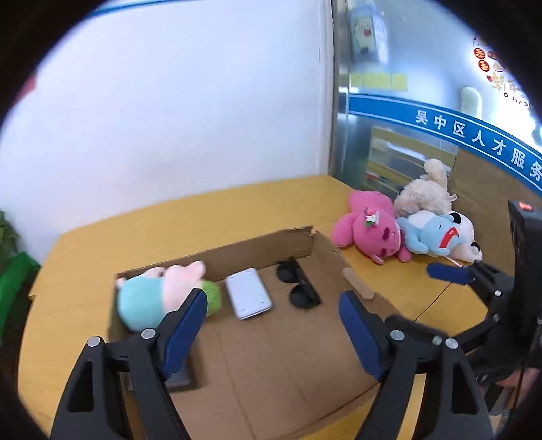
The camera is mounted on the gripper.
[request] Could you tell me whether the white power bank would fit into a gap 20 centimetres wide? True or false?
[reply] True
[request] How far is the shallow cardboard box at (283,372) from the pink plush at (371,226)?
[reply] 36.0 centimetres
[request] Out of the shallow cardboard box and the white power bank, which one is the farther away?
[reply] The white power bank
